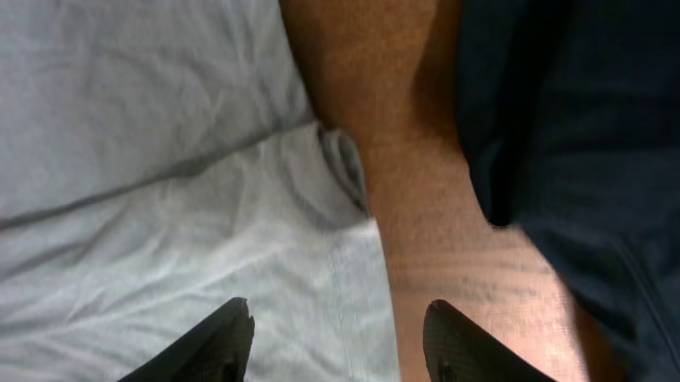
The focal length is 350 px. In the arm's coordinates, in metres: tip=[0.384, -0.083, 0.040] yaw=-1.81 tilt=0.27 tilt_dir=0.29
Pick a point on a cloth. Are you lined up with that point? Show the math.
Cloth: at (183, 207)
Where the gripper would land: (354, 250)
Offset right in the image ~ -0.076 m
Offset up in the image ~ 0.015 m
Image right, in the arm's axes = (cos(yaw), sin(yaw)) = (cos(-1.81), sin(-1.81)) = (-0.237, -0.972)
Image up, in the arm's axes = (-sin(yaw), cos(yaw)) = (0.972, -0.237)
Move = offset right * image right + offset up * image up = -0.076 * (-0.237, -0.972) + 0.015 * (0.972, -0.237) = (0.033, 0.070) m
Goal = tip + move = (0.384, -0.083) + (0.033, 0.070) = (0.417, -0.013) m
Distance to move = sqrt(0.033**2 + 0.070**2) = 0.077 m
Lined up (within 0.02 m)? 0.077 >= 0.02, so no
